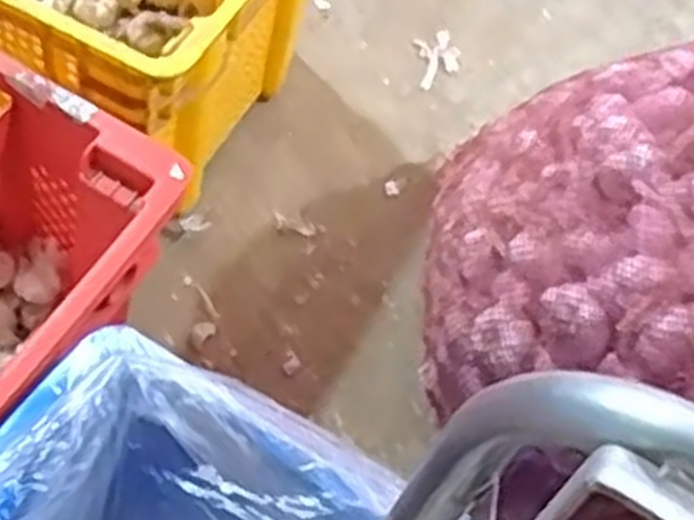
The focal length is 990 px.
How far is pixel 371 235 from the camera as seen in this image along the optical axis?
3.668 ft

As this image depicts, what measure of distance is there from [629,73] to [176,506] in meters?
0.495

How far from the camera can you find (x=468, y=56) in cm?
130.9

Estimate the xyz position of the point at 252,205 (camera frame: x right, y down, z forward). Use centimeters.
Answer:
(-10.9, -6.1, 110.8)

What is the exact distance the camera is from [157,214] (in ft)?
2.321

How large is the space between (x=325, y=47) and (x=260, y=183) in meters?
0.230

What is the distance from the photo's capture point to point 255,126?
1.171m

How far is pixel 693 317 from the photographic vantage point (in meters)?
0.670

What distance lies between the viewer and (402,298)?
1.080 metres

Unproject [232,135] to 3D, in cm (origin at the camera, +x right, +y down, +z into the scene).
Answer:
(-13.7, -14.6, 115.2)

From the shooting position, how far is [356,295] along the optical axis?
3.532ft

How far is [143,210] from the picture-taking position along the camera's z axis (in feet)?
2.309

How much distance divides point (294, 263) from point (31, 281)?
1.065 feet

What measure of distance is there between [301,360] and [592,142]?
1.259ft

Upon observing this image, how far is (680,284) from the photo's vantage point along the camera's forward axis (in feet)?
2.255

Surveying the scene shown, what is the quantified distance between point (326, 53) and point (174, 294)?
0.400 m

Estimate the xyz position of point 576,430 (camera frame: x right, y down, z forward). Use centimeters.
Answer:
(6.6, 5.0, 30.8)
